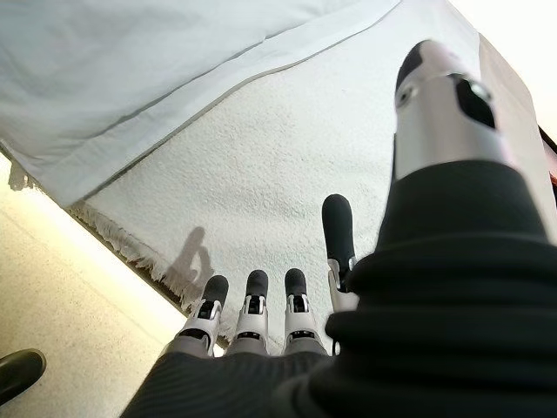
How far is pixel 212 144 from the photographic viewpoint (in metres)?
0.364

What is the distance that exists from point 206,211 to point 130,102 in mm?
168

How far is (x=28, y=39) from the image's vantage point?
31.5 cm

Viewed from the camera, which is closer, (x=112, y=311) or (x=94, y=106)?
(x=94, y=106)

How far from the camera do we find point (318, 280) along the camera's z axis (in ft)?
1.295

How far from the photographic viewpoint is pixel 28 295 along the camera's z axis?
0.515 meters

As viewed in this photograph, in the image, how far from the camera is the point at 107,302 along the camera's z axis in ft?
1.860

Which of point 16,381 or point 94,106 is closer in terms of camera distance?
point 94,106

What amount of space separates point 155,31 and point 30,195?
18.07 inches

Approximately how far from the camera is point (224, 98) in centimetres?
35.6

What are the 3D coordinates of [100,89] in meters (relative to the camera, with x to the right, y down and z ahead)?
(-0.210, -0.150, 0.327)

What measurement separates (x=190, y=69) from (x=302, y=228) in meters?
0.259

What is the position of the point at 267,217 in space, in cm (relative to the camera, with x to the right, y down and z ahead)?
(-0.9, 0.7, 39.5)

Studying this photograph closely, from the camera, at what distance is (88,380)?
20.22 inches

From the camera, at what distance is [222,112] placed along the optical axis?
35.3cm

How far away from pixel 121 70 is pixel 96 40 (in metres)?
0.044
